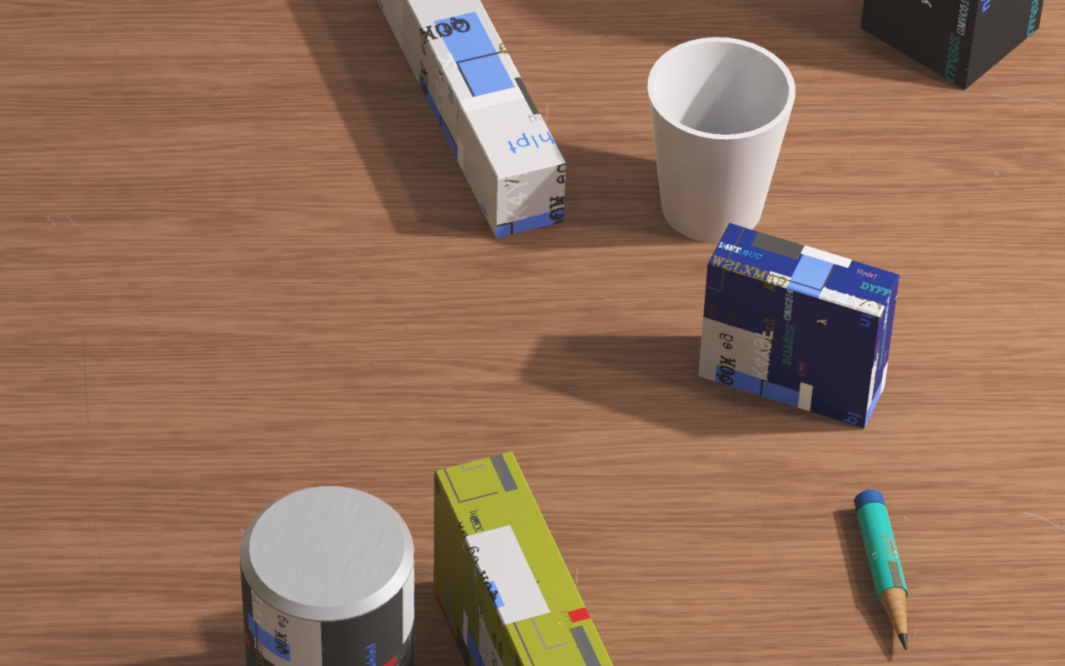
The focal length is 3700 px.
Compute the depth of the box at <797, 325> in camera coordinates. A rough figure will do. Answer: 6 ft
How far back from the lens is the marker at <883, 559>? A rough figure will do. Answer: 6 ft
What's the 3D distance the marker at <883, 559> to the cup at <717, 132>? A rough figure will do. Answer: 1 ft
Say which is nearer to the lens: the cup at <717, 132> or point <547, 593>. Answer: point <547, 593>
